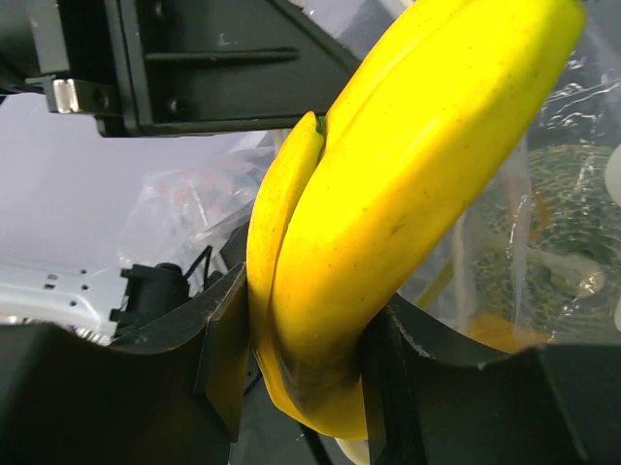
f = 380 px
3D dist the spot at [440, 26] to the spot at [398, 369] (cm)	7.1
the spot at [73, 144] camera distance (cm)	58.5
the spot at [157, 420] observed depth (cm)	6.1
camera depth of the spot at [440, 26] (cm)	7.8
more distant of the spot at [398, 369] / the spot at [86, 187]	spot at [86, 187]
